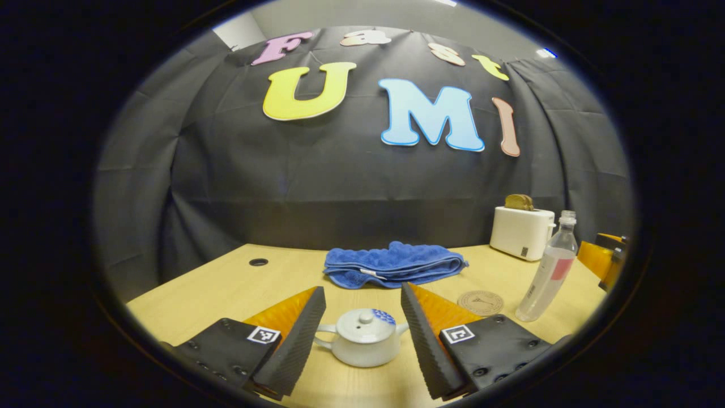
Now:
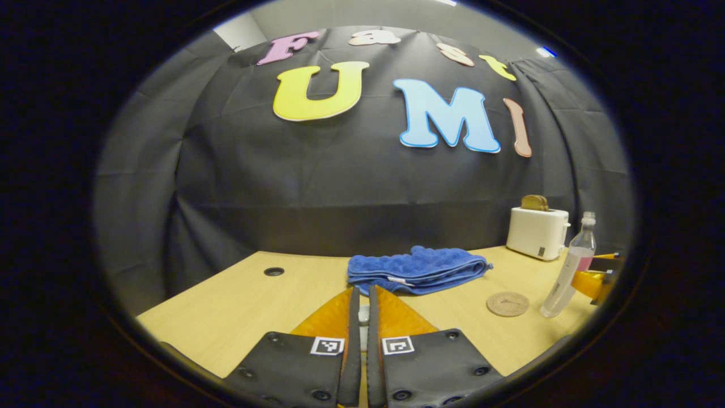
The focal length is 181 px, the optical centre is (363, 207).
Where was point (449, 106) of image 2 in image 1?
[433, 105]
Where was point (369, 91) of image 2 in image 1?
[355, 91]
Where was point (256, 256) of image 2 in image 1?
[244, 248]
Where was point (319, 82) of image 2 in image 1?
[307, 82]
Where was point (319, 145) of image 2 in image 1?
[304, 144]
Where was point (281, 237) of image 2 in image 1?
[268, 230]
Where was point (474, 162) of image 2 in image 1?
[456, 161]
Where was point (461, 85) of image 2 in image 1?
[449, 85]
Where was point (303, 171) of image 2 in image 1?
[288, 168]
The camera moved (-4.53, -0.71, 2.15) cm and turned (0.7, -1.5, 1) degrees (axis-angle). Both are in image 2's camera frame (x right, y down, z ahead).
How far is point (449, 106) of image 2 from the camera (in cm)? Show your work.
Same point in image 1: (433, 105)
Lens distortion: too large to triangulate
Depth by eye ≈ 49.5 cm
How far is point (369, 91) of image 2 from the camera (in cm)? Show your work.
Same point in image 1: (355, 91)
Lens distortion: too large to triangulate
Depth by eye ≈ 51.3 cm
